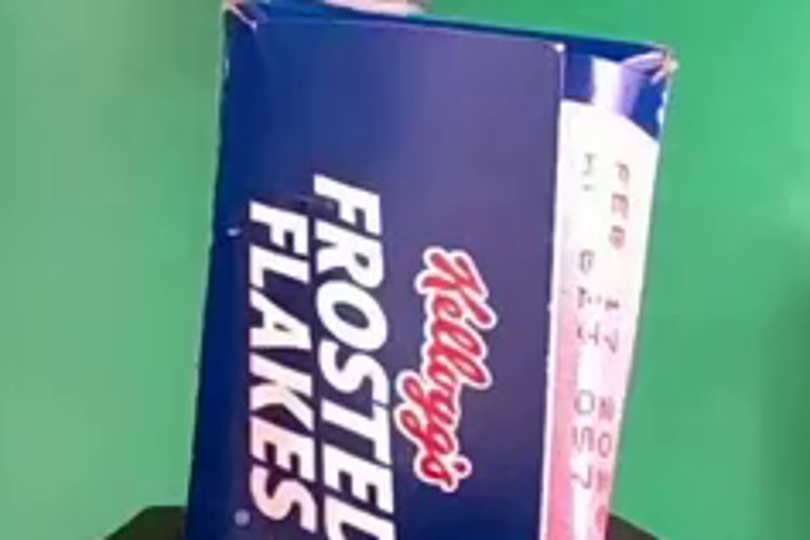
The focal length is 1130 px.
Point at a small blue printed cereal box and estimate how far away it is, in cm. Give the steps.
Location: (418, 418)
Edges: (196, 410), (614, 447)
Size in the image = sqrt((614 - 196)^2 + (447 - 410)^2) = 420 px
True size ≈ 3.4 cm
Distance from the camera = focal length * true size / size in the image = 1130 * 3.4 / 420 = 9.1 cm
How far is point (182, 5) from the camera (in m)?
0.357
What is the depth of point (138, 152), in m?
0.346
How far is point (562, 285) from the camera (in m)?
0.090
